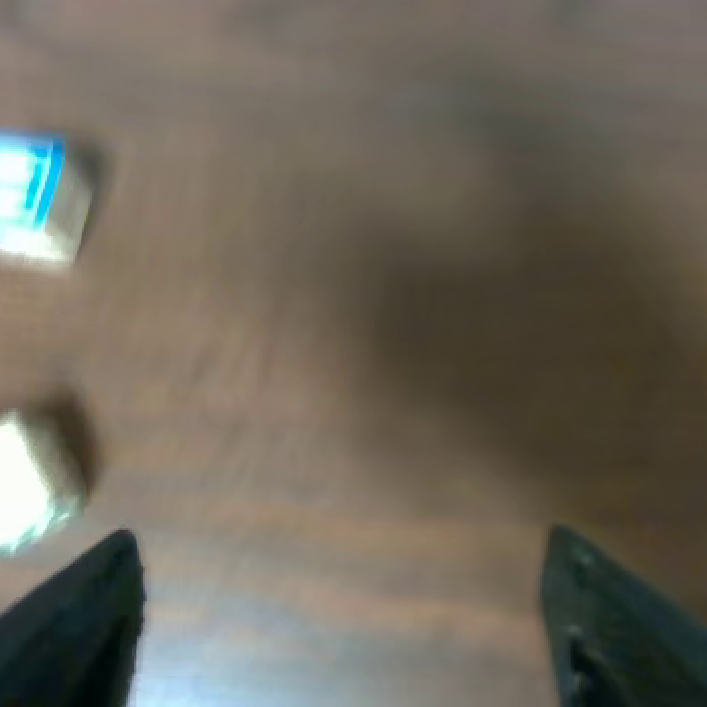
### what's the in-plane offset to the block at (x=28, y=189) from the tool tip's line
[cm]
left: 10.4, up: 3.1

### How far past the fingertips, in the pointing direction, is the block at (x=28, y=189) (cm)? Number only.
14.7

